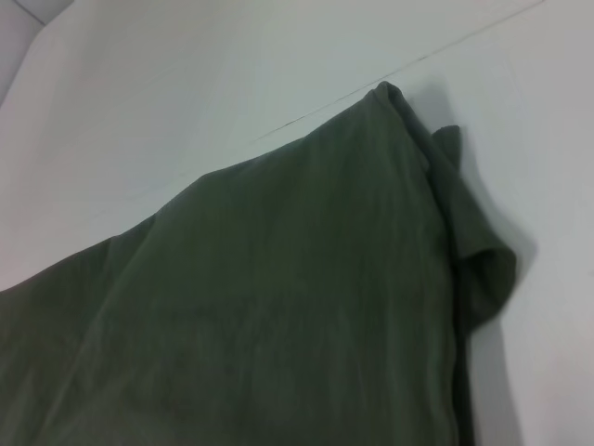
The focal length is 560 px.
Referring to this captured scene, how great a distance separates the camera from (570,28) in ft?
0.991

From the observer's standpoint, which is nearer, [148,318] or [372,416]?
[372,416]

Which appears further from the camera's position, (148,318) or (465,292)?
(148,318)

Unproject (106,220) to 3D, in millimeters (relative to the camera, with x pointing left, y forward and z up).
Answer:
(186, 537, 4)

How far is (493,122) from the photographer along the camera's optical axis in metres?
0.303

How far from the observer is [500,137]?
0.295m

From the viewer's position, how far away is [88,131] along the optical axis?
0.681 metres

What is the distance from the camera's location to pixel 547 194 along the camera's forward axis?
262 mm

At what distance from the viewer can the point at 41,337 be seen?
0.493 m

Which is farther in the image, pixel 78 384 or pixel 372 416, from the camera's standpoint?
pixel 78 384

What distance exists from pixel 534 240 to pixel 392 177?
83 millimetres

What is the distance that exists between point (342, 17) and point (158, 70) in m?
0.270

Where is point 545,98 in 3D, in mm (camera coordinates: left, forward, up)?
(-124, 289, 64)

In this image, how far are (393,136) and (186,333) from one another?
0.612 ft

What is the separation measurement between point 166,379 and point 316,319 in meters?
0.122

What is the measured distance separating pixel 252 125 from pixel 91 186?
0.234 metres

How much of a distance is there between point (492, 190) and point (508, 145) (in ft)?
0.089

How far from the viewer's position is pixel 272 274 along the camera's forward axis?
0.342 m

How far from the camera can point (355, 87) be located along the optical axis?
393mm

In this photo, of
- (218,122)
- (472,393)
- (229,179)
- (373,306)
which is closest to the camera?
(472,393)

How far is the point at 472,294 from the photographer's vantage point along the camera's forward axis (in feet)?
0.841

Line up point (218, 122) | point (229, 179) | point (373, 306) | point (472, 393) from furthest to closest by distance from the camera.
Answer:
point (218, 122) → point (229, 179) → point (373, 306) → point (472, 393)

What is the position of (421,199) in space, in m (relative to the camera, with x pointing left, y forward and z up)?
(-0.061, 0.289, 0.013)
